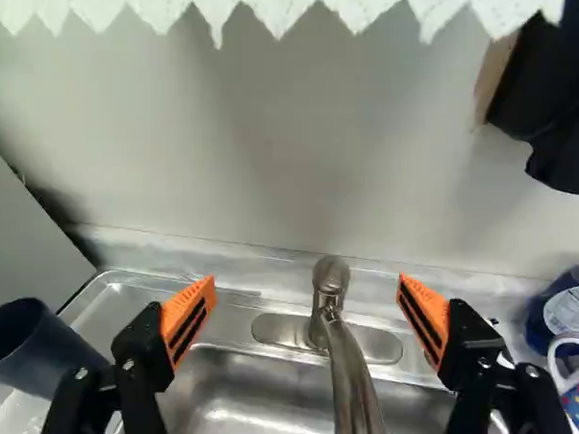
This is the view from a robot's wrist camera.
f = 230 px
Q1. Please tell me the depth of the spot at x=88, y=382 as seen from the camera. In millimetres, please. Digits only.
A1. 99

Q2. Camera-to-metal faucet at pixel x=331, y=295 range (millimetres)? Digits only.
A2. 283

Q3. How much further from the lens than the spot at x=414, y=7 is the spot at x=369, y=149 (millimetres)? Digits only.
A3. 90

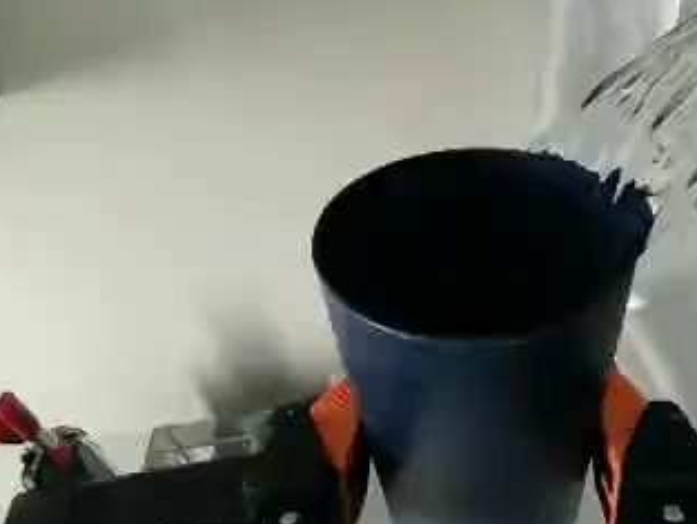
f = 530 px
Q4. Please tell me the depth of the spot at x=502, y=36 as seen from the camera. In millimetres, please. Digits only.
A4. 430

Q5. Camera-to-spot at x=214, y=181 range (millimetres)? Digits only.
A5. 525

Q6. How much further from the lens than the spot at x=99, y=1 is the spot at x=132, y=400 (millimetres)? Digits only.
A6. 305

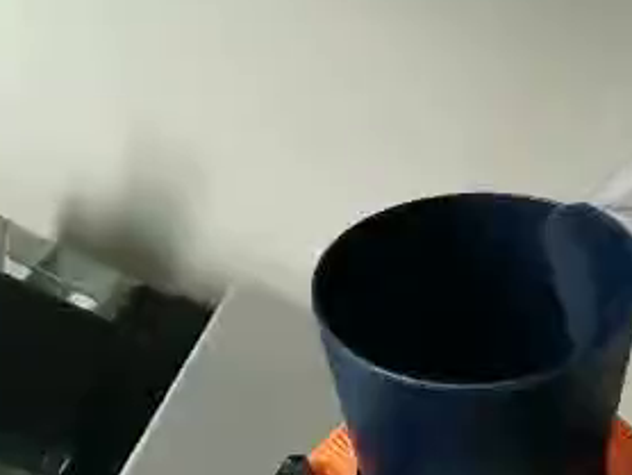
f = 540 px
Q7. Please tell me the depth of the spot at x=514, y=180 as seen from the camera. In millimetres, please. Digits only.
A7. 479

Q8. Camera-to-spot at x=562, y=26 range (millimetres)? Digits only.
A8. 395

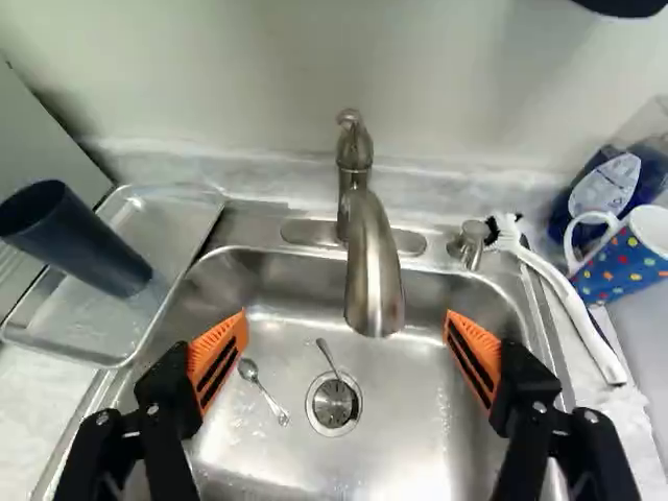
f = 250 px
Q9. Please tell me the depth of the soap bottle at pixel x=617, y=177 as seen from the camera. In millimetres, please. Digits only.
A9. 304

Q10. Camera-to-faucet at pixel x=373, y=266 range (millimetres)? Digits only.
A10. 188

